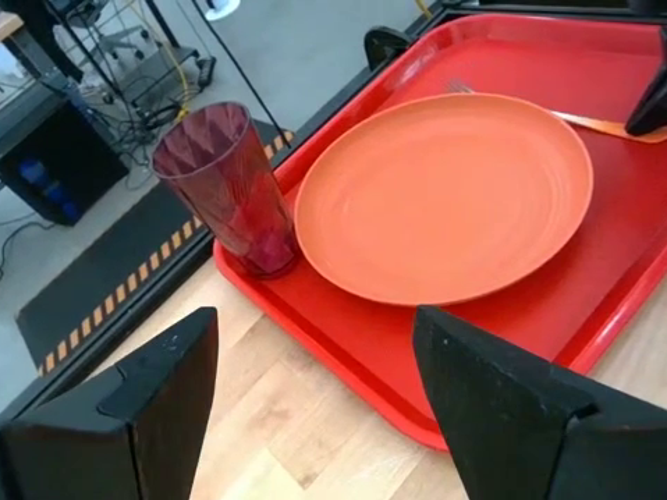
Operator: If you stood beside the camera facing the same way as the lens, which side is the plate near (443, 199) on, left or right?
Robot: Right
Operator: If I poke the plate near (443, 199) on its left side, will it slide toward the centre of the photo?
Robot: No
